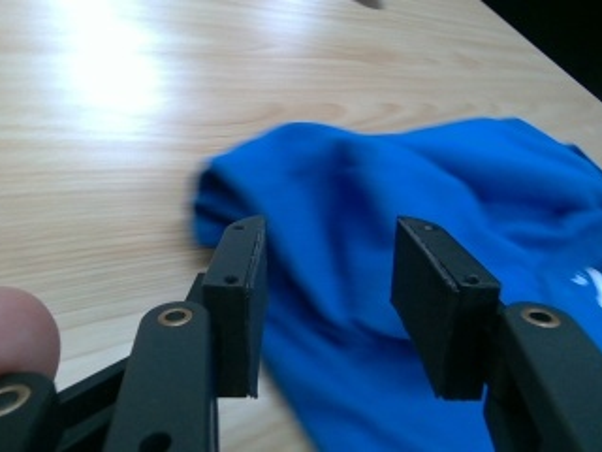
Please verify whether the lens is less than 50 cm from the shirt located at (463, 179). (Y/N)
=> Y
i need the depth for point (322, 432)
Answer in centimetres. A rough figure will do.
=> 12
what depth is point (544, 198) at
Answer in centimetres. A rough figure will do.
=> 22
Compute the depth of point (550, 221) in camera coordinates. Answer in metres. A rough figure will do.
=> 0.23
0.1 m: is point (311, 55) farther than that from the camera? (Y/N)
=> Y
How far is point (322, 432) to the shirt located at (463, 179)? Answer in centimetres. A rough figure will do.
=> 14
